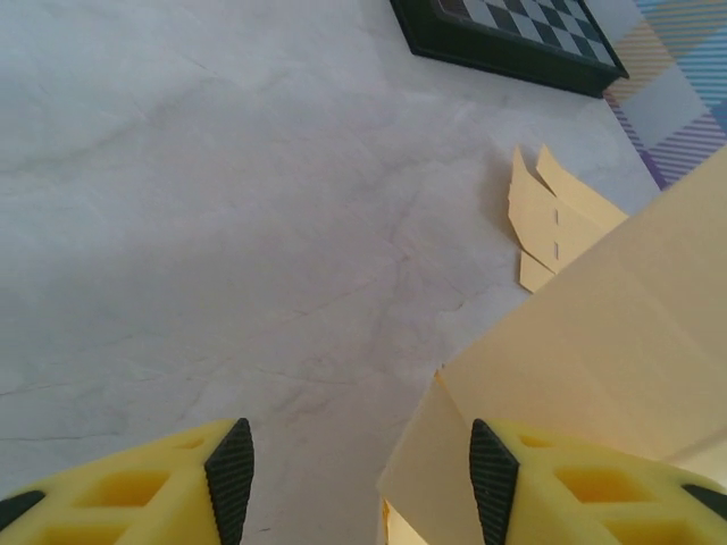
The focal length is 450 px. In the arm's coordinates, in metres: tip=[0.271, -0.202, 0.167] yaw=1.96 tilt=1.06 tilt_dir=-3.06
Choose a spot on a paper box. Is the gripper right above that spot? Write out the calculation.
Paper box: pixel (603, 352)
Spot straight below the gripper: (205, 493)
Gap right in the image ≈ 0.048 m
Gap up in the image ≈ 0.018 m
Image right, in the arm's axes = (cos(yaw), sin(yaw)) = (cos(1.96), sin(1.96)) = (-0.379, 0.925)
Image up, in the arm's axes = (-sin(yaw), cos(yaw)) = (-0.925, -0.379)
Move = gap right × image right + gap up × image up = 0.048 × (-0.379, 0.925) + 0.018 × (-0.925, -0.379) = (-0.035, 0.038) m
New position = tip + move = (0.271, -0.202) + (-0.035, 0.038) = (0.236, -0.164) m
Distance to move = √((-0.035)² + 0.038²) = 0.052 m
Lined up (within 0.02 m)? 0.052 ≥ 0.02, so no
